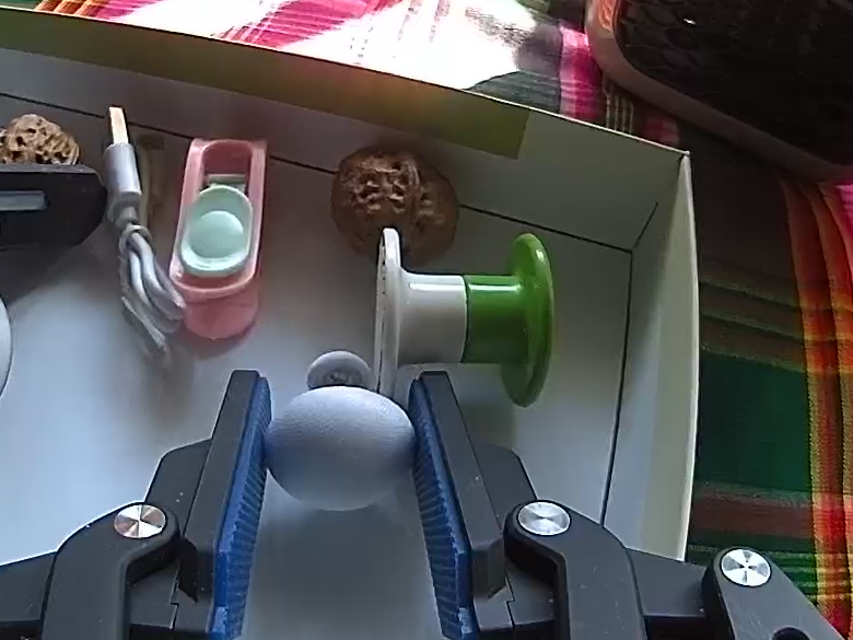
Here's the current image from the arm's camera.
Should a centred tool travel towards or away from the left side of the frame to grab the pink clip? Towards
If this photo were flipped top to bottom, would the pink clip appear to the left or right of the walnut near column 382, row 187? Left
